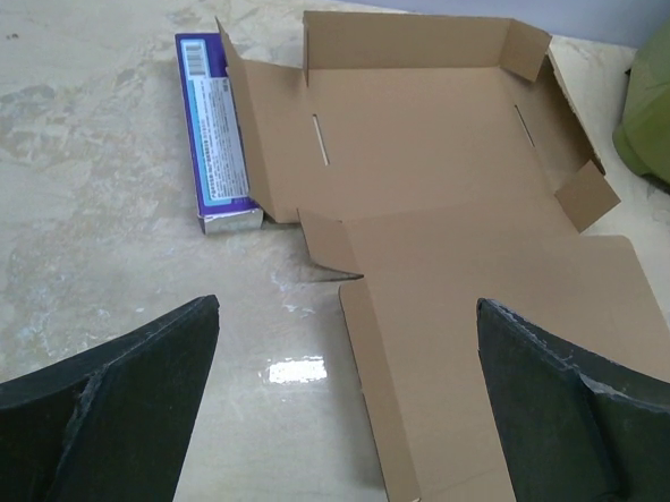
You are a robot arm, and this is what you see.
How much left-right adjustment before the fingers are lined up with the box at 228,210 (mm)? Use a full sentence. Lining my fingers up with the box at 228,210 takes a sideways move of 102 millimetres to the left.
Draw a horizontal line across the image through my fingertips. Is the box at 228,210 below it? No.
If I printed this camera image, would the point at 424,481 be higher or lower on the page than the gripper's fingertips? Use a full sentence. The point at 424,481 is lower in the camera image.
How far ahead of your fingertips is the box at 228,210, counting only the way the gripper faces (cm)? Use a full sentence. The box at 228,210 lies ahead of the gripper tips, along the gripper axis, by 16.6 centimetres.
